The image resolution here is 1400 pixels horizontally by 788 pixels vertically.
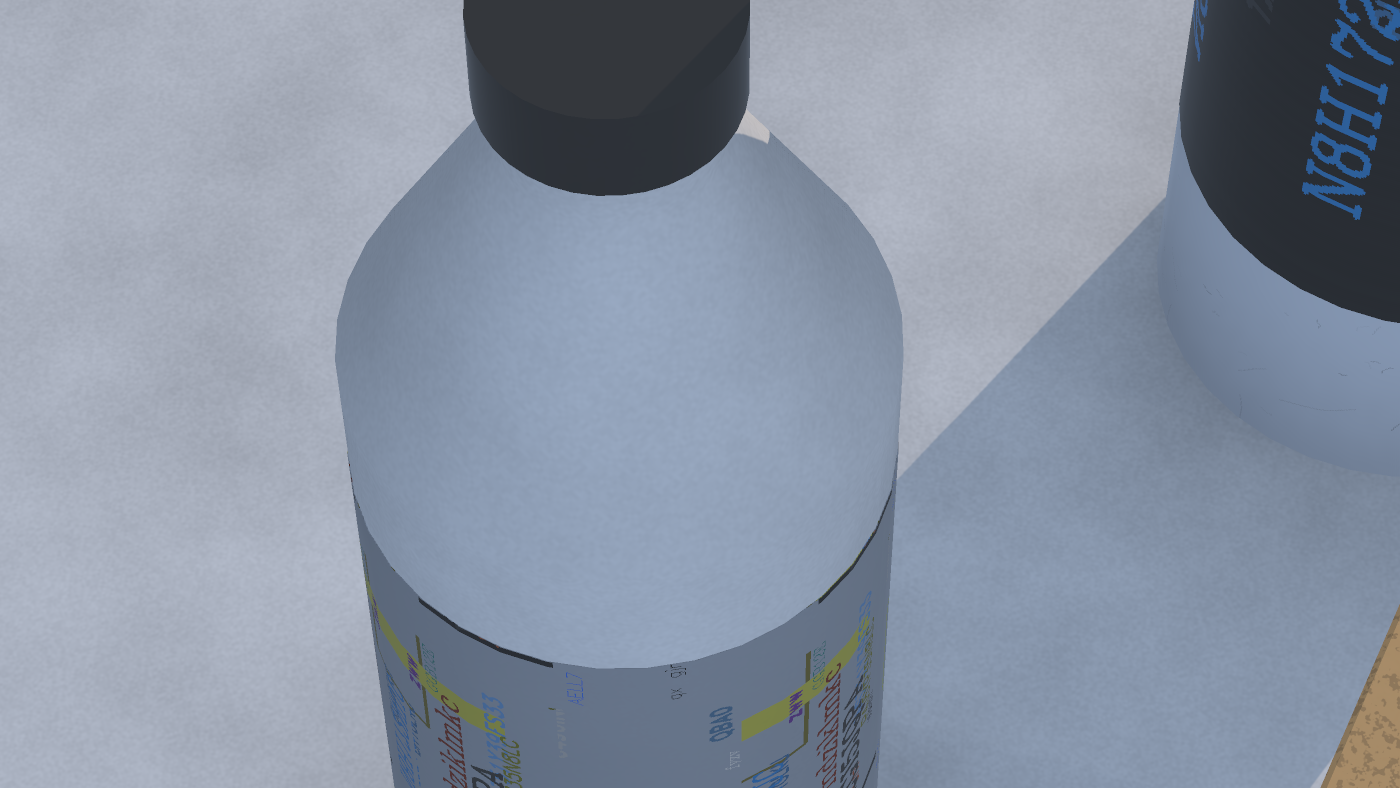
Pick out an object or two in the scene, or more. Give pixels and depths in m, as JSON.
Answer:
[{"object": "bottle", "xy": [623, 425], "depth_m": 0.444}]

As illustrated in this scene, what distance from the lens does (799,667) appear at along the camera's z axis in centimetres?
48.4

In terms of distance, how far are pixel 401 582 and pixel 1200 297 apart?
0.186 m

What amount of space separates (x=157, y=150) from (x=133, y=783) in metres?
0.118

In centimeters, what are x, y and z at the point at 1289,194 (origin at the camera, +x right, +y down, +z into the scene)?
(8.5, -2.9, 58.2)

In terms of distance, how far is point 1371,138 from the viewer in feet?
1.842

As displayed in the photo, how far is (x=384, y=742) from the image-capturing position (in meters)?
0.600

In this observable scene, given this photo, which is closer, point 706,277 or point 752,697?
point 706,277

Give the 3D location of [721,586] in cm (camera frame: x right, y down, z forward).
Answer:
(0.2, 2.2, 45.9)

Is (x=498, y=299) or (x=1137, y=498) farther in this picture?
(x=1137, y=498)

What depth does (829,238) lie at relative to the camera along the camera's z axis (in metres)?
0.458

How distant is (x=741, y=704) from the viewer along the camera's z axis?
0.483 metres

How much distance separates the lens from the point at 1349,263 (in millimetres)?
585

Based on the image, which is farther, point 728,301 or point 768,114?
point 768,114

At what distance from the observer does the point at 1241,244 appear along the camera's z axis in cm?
60.1

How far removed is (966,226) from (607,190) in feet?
0.770

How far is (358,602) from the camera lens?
2.013 feet

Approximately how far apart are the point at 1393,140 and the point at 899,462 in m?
0.104
